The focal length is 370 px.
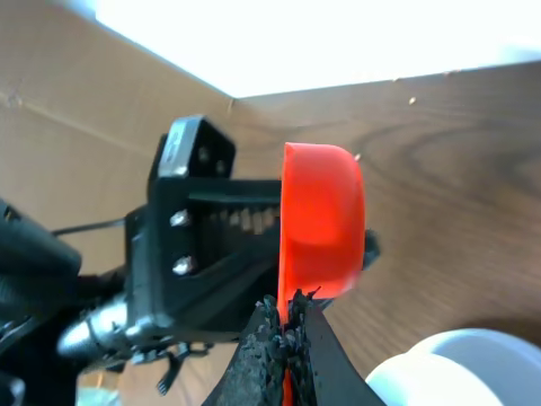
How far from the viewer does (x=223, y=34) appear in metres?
0.58

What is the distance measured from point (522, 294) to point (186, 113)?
79.2 centimetres

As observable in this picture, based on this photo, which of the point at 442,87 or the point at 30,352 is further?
the point at 442,87

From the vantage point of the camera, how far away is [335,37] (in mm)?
447

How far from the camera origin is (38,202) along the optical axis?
79.4cm

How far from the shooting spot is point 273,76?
67.4 cm

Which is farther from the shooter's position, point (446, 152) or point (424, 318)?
point (446, 152)

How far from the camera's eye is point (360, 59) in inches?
18.71

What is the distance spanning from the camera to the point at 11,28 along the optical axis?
71.3 cm

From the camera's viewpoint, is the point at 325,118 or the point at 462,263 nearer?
the point at 462,263

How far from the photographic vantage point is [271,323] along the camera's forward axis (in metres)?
0.09

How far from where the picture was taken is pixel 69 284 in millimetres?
204

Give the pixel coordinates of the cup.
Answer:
[320, 220]

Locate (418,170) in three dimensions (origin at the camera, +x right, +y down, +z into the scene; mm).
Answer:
(165, -36, 403)

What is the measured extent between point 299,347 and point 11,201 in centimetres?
88.9

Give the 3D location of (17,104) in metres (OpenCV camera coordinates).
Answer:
(-0.514, -0.200, 0.742)

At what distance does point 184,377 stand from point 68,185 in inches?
18.98

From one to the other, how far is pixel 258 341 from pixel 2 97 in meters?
0.88
